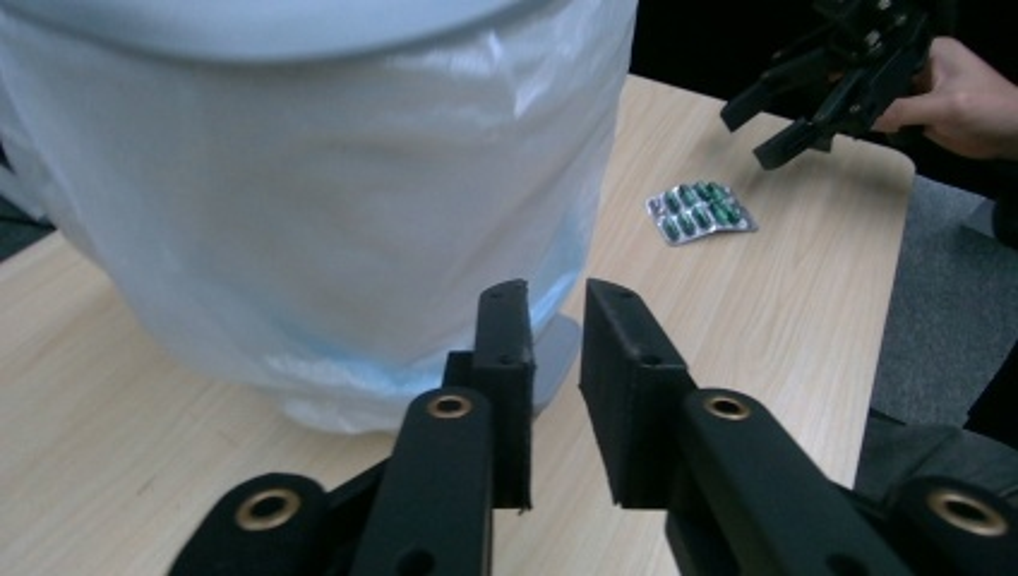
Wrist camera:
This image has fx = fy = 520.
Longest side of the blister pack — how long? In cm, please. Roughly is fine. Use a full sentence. The length of the blister pack is about 7 centimetres.
